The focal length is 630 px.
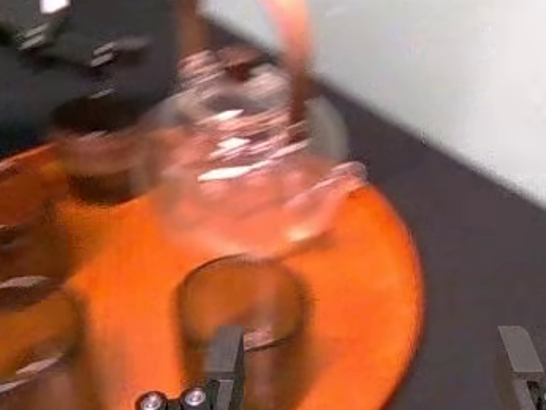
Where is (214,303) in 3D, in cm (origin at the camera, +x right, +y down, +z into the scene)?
(-2.9, 5.1, 33.5)

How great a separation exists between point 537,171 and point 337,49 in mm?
252

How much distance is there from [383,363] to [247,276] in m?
0.089

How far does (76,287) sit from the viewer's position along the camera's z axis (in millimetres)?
398

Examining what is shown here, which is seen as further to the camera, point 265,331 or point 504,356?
point 265,331

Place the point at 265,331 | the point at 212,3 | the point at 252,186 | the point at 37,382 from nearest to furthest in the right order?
the point at 37,382
the point at 265,331
the point at 252,186
the point at 212,3

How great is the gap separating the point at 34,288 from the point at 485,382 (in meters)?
0.236

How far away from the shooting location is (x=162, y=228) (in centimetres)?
42.4

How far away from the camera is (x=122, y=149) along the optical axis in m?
0.439

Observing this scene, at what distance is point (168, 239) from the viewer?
43.4cm

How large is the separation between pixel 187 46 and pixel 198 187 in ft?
0.353

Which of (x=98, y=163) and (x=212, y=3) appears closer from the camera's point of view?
(x=98, y=163)

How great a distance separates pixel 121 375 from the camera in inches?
13.53

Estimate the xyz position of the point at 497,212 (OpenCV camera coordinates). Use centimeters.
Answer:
(17.1, 0.6, 46.0)

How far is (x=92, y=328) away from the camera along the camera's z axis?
0.371m

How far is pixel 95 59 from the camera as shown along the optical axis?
16.22 inches

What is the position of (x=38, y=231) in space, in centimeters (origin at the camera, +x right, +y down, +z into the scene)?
(-12.9, 1.4, 36.6)

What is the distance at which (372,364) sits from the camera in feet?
1.123

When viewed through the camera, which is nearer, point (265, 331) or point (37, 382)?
point (37, 382)

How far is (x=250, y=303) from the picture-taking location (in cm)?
34.1

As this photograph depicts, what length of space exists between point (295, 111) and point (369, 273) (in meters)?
0.119

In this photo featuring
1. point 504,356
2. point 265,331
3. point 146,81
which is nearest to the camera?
point 504,356

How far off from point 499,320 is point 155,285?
0.211m
